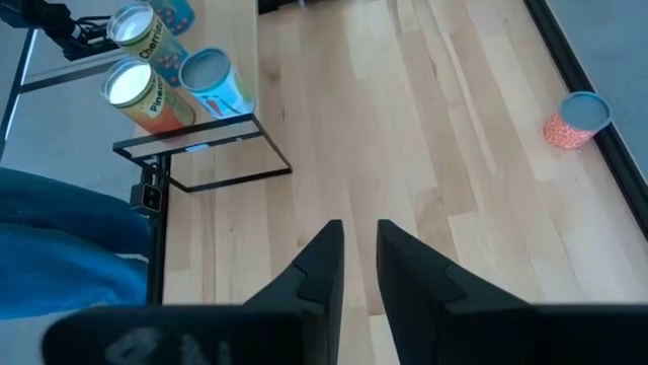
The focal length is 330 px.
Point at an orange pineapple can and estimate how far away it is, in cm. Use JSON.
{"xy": [136, 89], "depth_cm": 37.8}
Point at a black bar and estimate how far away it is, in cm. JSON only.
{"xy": [615, 152], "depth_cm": 46.7}
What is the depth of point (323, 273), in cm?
6.8
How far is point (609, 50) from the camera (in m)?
1.396
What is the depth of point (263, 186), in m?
0.578
